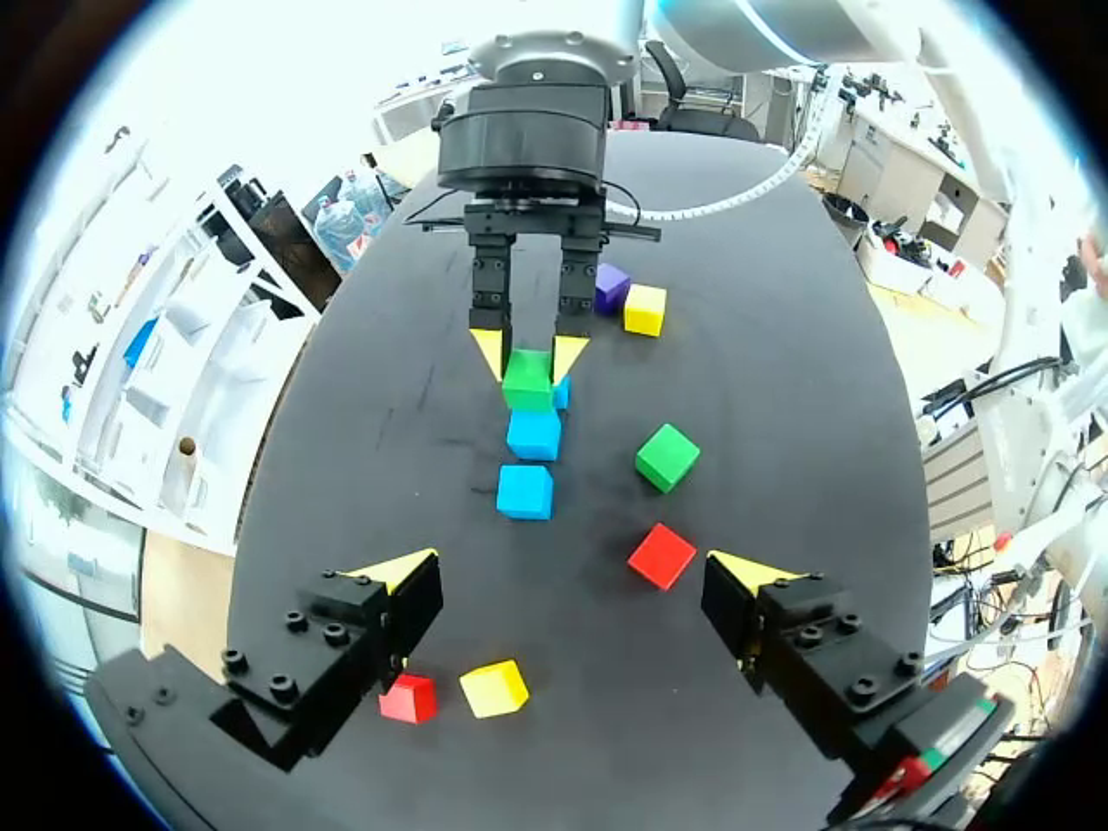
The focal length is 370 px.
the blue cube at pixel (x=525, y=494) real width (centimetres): 3.5
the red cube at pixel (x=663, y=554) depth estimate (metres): 0.201
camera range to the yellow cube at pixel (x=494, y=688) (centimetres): 17.4
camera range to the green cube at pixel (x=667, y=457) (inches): 8.9
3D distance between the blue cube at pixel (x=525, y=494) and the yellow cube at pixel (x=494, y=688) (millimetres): 128
